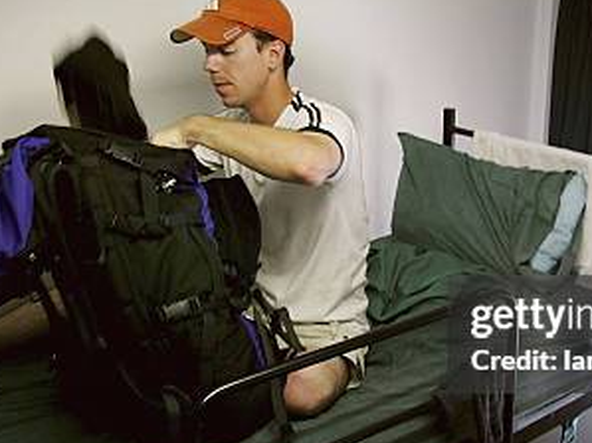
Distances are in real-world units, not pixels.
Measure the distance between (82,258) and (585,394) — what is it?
141 centimetres

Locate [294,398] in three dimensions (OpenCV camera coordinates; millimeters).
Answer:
(-3, 397, 1681)

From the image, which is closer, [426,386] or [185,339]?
[185,339]

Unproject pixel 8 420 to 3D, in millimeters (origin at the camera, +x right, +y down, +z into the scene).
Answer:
(-650, 452, 1743)

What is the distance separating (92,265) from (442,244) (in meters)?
1.33

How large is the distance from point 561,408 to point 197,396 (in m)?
1.15

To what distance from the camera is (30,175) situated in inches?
57.2

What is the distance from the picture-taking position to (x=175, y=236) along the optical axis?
151cm

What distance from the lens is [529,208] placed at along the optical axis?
7.54 feet

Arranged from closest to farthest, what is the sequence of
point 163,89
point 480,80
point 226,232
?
1. point 226,232
2. point 163,89
3. point 480,80

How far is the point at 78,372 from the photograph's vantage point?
5.39 feet

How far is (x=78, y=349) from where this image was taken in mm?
1556

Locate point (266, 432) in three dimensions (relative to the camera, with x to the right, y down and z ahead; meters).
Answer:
(-0.06, 0.46, 1.64)

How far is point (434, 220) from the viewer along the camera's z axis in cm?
247

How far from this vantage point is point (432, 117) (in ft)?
10.1

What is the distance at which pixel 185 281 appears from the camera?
150 centimetres

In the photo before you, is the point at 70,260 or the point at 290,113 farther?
the point at 290,113

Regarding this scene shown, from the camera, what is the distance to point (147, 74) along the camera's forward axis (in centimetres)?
226

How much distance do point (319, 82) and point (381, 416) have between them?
1.35 m

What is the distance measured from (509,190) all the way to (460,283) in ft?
1.20

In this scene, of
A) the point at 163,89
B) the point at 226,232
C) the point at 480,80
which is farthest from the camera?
the point at 480,80

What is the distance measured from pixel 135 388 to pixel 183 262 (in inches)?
10.3

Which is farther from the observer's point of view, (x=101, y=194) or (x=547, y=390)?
(x=547, y=390)
